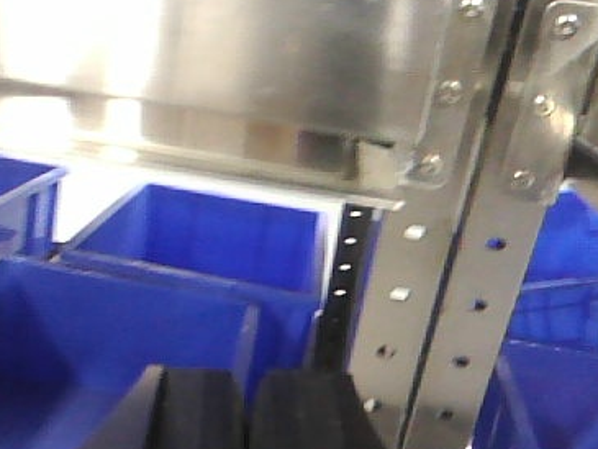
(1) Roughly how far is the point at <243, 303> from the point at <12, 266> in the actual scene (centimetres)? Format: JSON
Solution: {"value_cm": 29.4}
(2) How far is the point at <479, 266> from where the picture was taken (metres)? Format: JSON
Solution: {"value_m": 0.567}
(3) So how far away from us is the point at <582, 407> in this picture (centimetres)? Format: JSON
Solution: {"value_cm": 101.7}
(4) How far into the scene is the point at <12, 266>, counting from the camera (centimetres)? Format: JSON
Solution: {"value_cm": 98.9}
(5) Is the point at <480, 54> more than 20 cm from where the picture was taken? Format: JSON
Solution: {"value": true}
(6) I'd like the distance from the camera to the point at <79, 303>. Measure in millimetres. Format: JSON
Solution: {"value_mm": 992}
